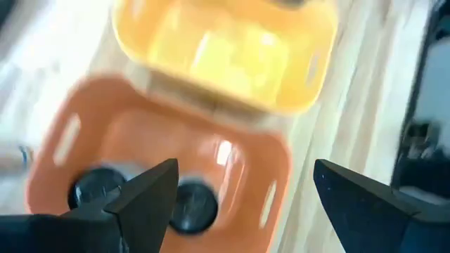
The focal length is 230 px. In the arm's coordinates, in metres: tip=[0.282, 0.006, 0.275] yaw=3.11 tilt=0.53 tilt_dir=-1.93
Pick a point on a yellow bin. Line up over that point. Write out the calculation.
Yellow bin: at (244, 48)
Where the gripper would land: (203, 164)
Error right in the picture ≈ 0.072 m
Error up in the picture ≈ 0.206 m
Picture right, in the arm's axes = (cos(yaw), sin(yaw)) = (cos(3.11), sin(3.11)) = (-1.000, 0.032)
Picture up, in the arm's axes = (-sin(yaw), cos(yaw)) = (-0.032, -1.000)
Move = error right × picture right + error up × picture up = 0.072 × (-1.000, 0.032) + 0.206 × (-0.032, -1.000) = (-0.079, -0.204) m
Target = tip + move = (0.282, 0.006) + (-0.079, -0.204) = (0.203, -0.198) m
Length of the move = √((-0.079)² + (-0.204)²) = 0.219 m
Lined up to begin with (within 0.02 m)? 0.219 ≥ 0.02, so no
